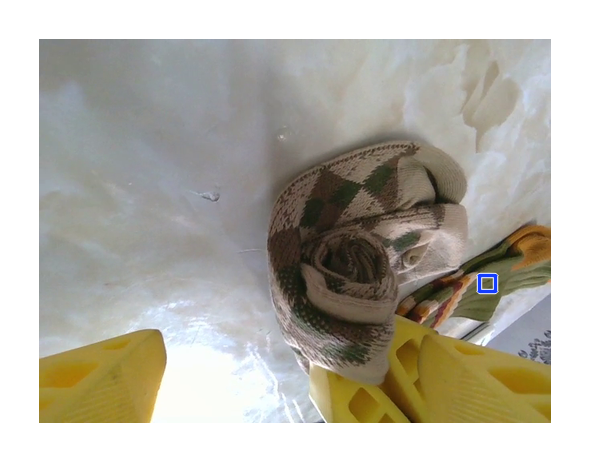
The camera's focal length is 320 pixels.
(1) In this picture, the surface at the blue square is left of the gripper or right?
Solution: right
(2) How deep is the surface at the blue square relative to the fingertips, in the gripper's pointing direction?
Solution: 0.162 metres
